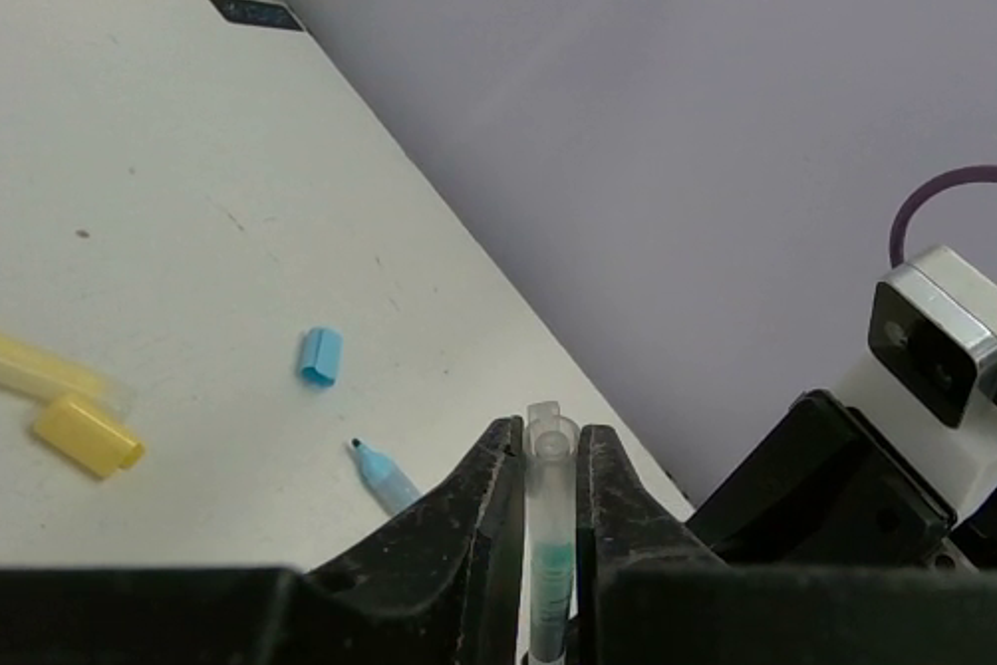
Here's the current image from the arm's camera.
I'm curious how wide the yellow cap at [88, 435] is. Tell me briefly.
It's about 25 millimeters across.
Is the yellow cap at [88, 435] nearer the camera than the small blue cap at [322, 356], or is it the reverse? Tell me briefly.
That's the yellow cap.
